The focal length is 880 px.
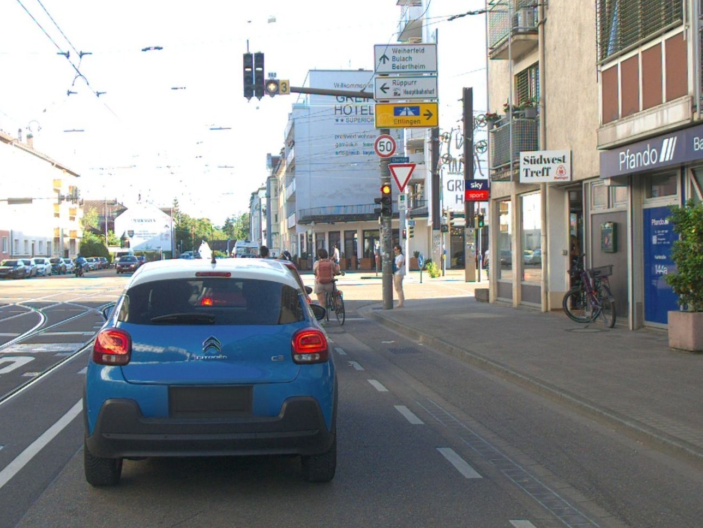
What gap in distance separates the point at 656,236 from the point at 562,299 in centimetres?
468

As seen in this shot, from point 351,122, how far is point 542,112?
55.9 m

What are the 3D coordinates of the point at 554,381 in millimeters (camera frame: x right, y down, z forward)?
(2238, 1235, 9840)

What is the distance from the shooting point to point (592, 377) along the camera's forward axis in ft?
32.9

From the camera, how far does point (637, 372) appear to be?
1008 cm

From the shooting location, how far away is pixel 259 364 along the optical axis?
5.56 m

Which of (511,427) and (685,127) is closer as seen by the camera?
(511,427)

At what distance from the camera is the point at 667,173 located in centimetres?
1501

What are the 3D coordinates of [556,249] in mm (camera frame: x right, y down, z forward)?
(4393, -299, 19161)

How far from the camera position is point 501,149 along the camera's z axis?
20499 millimetres

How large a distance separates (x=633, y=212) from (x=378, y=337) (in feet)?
16.7

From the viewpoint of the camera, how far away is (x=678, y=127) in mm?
12645

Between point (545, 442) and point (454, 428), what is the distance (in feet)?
3.25

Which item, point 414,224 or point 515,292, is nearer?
point 515,292

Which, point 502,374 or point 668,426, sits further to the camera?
point 502,374

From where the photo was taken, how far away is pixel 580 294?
16.5 meters

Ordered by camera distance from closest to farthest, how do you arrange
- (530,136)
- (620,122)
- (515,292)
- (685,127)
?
1. (685,127)
2. (620,122)
3. (530,136)
4. (515,292)

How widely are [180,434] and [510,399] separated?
4.87 metres

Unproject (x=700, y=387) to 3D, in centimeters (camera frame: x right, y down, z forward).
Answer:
(349, 117, 901)

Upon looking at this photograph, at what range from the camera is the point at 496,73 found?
2287 centimetres

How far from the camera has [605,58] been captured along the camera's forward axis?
14760 mm

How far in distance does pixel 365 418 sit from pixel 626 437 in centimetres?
235

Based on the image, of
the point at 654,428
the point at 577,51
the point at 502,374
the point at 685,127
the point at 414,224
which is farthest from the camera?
the point at 414,224
